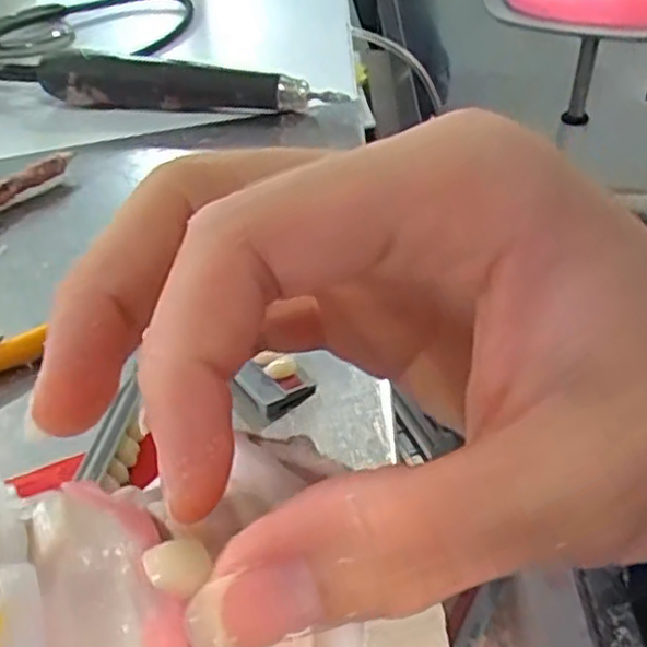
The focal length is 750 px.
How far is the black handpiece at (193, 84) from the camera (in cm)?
39.8
